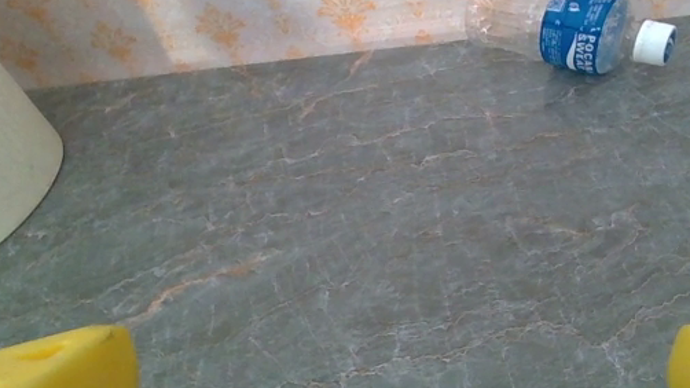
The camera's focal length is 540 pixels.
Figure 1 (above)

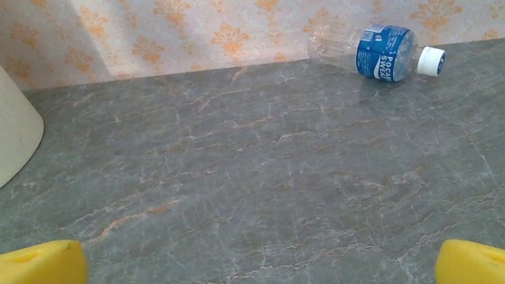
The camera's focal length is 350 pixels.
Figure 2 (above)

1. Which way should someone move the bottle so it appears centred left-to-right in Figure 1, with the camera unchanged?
left
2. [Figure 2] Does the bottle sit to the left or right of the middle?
right
